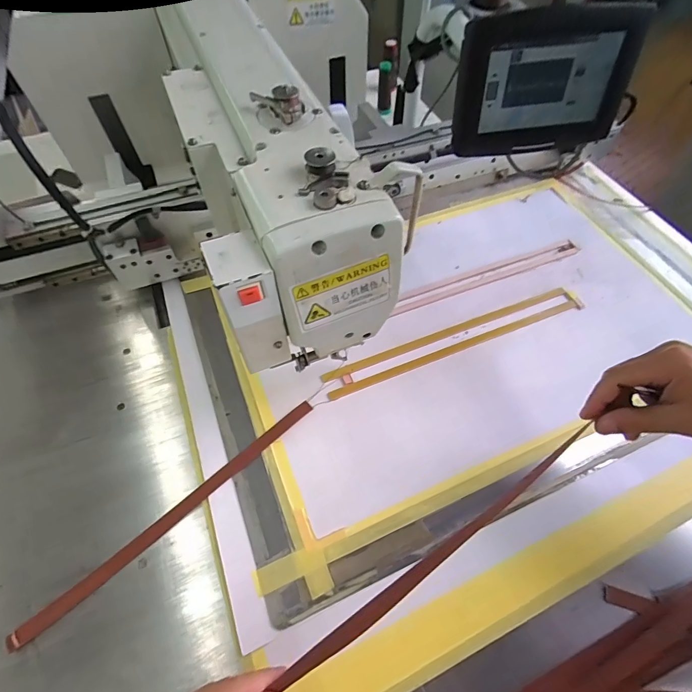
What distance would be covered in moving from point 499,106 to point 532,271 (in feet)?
0.816

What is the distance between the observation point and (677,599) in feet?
1.203

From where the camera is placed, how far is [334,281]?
0.321 metres

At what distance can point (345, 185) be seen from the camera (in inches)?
12.52

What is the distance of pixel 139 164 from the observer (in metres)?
0.746

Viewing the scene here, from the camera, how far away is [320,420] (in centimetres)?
48.3

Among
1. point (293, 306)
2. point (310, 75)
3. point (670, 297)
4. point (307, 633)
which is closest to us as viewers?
point (293, 306)

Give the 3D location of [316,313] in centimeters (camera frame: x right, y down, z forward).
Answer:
(-2.4, -2.8, 34.1)

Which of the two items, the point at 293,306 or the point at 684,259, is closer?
the point at 293,306

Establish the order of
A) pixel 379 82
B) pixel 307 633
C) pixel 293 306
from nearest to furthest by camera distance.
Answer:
pixel 293 306, pixel 307 633, pixel 379 82

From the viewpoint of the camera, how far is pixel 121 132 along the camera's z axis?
0.704 meters

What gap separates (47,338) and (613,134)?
1.005m

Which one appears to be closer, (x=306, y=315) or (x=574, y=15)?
(x=306, y=315)

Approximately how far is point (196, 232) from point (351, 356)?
28.0 centimetres

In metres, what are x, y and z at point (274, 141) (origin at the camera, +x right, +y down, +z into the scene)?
(-0.062, -0.180, 0.354)

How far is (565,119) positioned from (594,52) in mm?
66

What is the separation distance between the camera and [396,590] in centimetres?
33.1

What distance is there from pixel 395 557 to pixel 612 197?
727 mm

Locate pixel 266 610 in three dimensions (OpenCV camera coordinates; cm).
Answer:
(-7.6, 25.5, 37.5)

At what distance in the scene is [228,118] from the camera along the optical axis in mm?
397

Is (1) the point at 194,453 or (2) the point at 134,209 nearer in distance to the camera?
(1) the point at 194,453

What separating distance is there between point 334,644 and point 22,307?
0.627 metres

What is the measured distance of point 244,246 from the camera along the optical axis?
0.308 metres
